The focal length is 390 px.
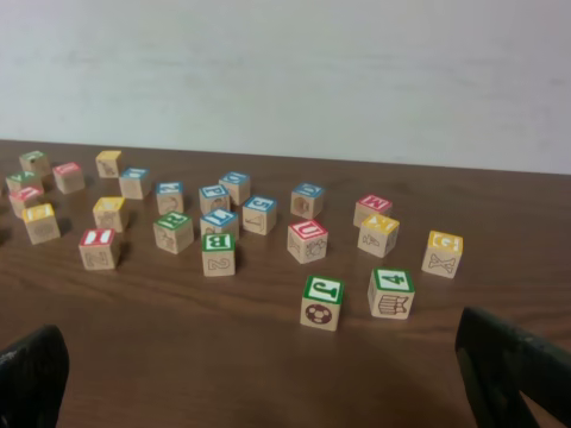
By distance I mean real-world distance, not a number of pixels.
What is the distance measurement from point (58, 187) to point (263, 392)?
41.2cm

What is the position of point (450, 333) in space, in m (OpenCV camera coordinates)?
(0.133, 0.097, 0.326)

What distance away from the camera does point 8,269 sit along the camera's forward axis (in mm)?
363

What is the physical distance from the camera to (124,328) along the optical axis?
1.016 ft

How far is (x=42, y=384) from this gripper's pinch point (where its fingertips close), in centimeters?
4.7

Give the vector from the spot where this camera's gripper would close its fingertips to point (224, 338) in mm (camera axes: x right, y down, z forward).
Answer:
(-41, 66, 213)

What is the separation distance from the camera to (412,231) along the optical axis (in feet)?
1.485

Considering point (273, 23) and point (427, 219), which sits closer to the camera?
point (427, 219)

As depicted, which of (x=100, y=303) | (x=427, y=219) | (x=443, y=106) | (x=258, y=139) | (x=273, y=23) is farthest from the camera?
(x=258, y=139)

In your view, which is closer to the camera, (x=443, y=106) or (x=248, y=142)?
(x=443, y=106)

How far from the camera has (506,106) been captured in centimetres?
56.1

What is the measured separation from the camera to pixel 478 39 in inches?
20.57

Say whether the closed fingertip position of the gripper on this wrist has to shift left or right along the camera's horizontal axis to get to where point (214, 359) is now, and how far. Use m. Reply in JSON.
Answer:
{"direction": "left", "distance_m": 0.045}

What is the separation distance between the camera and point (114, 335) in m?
0.302

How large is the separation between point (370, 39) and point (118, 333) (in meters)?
0.476

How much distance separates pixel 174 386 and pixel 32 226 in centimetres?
25.1

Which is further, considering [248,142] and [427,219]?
[248,142]

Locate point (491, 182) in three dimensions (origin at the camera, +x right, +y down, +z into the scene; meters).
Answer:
(0.291, -0.045, 0.572)

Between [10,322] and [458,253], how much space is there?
1.319 ft

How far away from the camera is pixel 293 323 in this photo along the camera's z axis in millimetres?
325

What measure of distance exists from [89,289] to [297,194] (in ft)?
0.802

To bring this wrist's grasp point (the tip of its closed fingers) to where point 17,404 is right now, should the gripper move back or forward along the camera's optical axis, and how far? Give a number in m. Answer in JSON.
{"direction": "back", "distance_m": 0.023}

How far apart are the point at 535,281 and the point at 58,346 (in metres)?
0.420

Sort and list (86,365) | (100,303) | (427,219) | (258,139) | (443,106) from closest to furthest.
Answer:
1. (86,365)
2. (100,303)
3. (427,219)
4. (443,106)
5. (258,139)

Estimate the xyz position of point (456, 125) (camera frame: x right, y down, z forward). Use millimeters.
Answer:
(246, -129, 580)

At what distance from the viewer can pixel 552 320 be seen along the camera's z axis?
0.344 metres

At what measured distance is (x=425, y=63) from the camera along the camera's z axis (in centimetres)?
54.1
